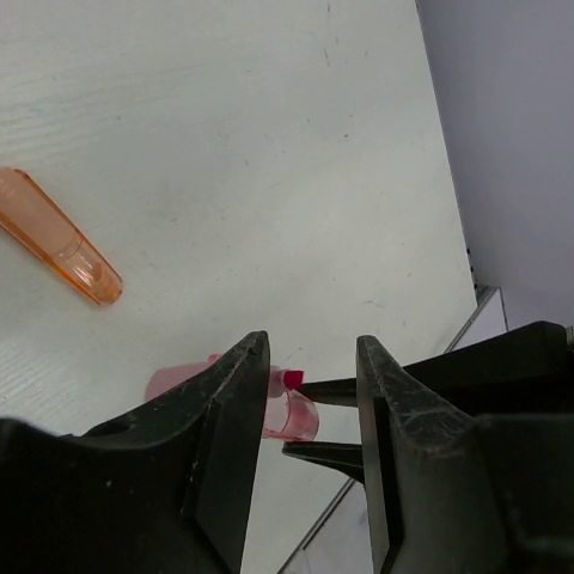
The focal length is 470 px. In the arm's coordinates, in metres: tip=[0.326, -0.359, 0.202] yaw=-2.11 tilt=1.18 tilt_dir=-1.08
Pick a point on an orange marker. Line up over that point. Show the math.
Orange marker: at (8, 196)
Going straight down, the gripper lands at: (73, 327)
Error right in the image ≈ -0.037 m
Error up in the image ≈ 0.065 m
Image right, in the arm's axes = (cos(yaw), sin(yaw)) = (cos(-2.11), sin(-2.11)) = (-0.513, -0.858)
Image up, in the arm's axes = (-sin(yaw), cos(yaw)) = (0.858, -0.513)
Move = error right × image right + error up × image up = -0.037 × (-0.513, -0.858) + 0.065 × (0.858, -0.513) = (0.075, -0.002) m
Goal = tip + move = (0.326, -0.359) + (0.075, -0.002) = (0.401, -0.361) m
Distance to move = √(0.075² + (-0.002)²) = 0.075 m
Already lined up (within 0.02 m)? 0.075 ≥ 0.02, so no
